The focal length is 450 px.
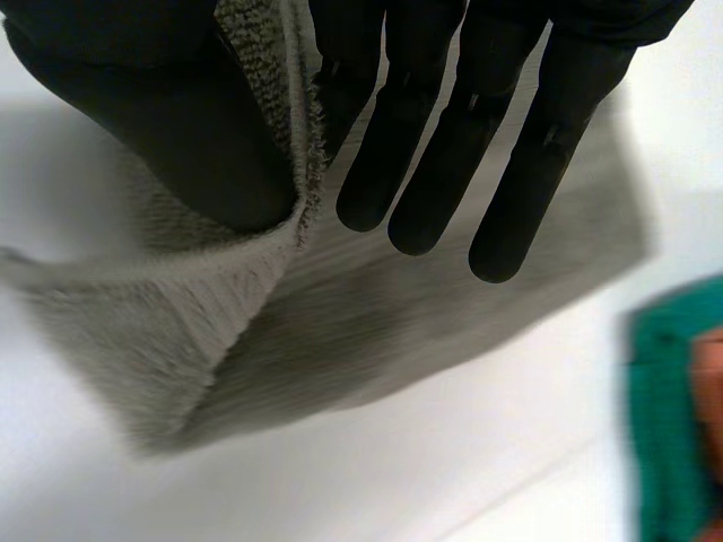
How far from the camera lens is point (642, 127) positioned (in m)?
0.308

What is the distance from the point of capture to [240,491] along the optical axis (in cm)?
20.8

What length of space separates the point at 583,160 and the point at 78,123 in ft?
0.897

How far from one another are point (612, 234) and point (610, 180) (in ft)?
0.117

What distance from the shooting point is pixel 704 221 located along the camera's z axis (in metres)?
0.342

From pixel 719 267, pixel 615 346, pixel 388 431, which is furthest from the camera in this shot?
pixel 719 267

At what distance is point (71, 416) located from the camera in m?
0.179

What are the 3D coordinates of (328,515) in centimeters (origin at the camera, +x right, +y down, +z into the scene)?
(-1.5, 12.7, 22.6)

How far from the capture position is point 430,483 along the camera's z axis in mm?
248

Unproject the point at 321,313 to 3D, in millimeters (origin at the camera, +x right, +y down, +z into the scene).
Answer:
(-17, 22, 214)

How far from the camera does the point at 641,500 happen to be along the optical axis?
0.314 m

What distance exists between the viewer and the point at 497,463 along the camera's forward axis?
0.265 meters

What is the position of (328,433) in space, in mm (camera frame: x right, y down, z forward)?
(-15, 83, 221)

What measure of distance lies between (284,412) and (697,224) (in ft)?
1.104

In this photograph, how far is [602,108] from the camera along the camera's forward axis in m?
0.289

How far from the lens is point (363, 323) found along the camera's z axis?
0.223m

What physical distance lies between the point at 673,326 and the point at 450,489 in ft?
0.552

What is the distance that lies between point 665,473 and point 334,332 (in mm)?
254

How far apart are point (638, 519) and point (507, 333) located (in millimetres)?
193

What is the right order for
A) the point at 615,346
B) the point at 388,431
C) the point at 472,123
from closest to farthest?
1. the point at 472,123
2. the point at 388,431
3. the point at 615,346

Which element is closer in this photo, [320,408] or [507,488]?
[320,408]

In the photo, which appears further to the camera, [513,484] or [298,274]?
[513,484]
